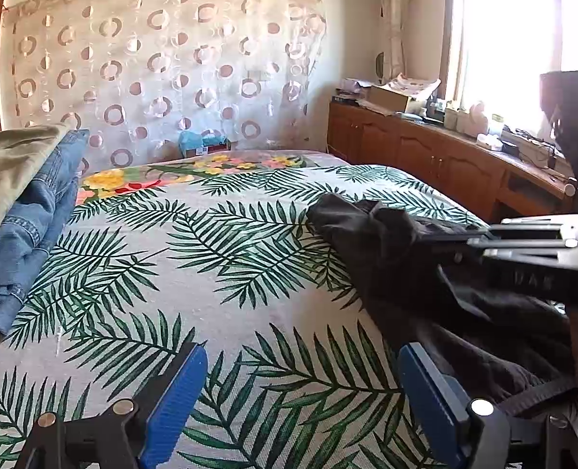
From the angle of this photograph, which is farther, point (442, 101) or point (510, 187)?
point (442, 101)

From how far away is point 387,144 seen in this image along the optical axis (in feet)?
5.25

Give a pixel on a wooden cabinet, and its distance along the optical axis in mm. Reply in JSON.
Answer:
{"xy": [430, 166], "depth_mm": 1355}

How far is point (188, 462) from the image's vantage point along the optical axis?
0.333 ft

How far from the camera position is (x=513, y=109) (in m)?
1.20

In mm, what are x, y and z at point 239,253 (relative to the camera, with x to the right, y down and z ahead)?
(-41, 15, 245)

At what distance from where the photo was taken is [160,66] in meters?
1.49

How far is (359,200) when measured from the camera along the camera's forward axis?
1.110ft

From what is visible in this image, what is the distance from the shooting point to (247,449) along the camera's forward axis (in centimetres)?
11.1

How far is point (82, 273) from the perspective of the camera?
0.702 ft

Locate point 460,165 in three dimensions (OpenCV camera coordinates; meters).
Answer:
(0.779, -0.342, 1.184)

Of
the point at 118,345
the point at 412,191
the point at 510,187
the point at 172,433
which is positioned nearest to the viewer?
the point at 172,433

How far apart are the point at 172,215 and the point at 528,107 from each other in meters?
1.77

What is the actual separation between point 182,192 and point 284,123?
5.770 ft

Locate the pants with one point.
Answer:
(386,248)

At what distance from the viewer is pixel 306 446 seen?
0.11 m

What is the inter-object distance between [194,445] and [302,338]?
9.1 cm

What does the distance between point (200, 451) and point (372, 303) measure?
142mm

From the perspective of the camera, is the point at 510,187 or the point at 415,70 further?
the point at 415,70
